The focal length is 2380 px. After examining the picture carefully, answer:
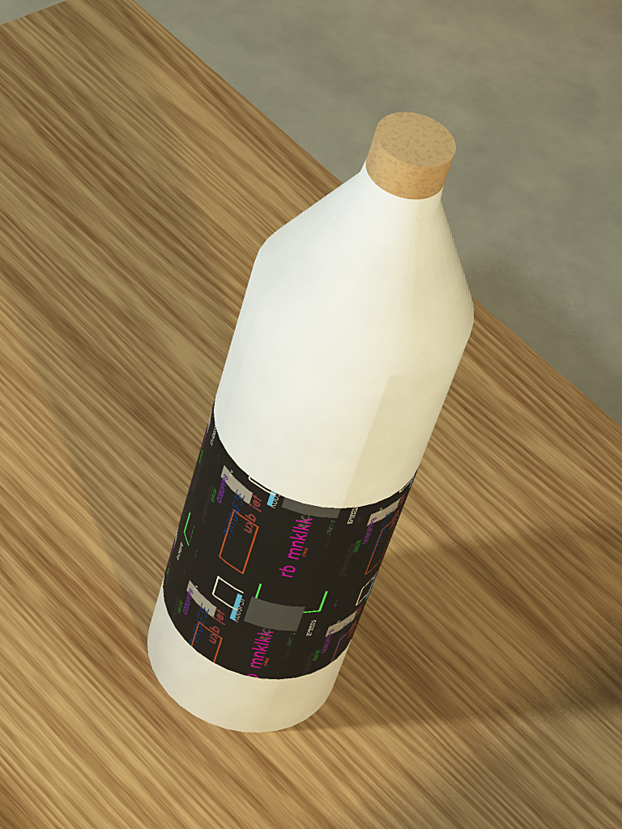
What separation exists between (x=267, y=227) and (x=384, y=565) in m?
0.234

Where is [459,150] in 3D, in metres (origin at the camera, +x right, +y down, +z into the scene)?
(0.146, -0.260, 2.337)

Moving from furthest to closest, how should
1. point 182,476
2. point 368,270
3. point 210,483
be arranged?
point 182,476 > point 210,483 > point 368,270

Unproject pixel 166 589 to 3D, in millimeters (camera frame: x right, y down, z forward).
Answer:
(-63, 77, 1039)

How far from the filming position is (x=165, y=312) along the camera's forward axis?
1222 millimetres

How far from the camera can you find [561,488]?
3.939 ft

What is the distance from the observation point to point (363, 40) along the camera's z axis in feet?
7.950

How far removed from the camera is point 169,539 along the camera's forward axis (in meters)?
1.120

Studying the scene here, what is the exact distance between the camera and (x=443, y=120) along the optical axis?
236.3 centimetres

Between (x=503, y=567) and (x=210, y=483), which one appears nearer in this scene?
(x=210, y=483)

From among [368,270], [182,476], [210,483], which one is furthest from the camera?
[182,476]

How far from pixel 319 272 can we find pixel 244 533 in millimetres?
134

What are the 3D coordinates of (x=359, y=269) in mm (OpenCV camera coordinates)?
(18, -53, 877)

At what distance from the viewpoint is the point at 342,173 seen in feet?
7.456

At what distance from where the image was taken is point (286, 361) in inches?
35.39

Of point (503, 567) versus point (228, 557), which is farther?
point (503, 567)

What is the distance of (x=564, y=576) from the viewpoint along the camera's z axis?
1.160 meters

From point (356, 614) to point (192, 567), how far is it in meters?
0.075

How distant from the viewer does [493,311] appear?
86.13 inches

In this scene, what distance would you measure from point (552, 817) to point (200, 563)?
0.667 ft

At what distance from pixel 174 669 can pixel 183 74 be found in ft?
1.432

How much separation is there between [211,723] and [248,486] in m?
0.150
